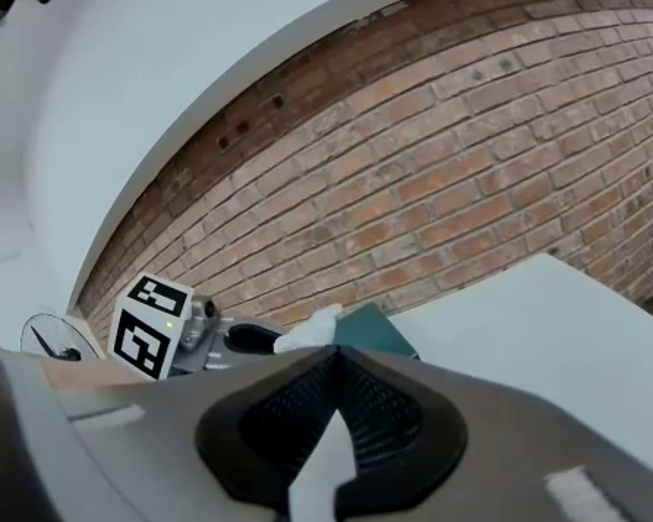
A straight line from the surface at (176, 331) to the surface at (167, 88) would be 59cm long.
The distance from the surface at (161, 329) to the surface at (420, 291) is 53cm.
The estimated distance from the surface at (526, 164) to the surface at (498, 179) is 8cm.
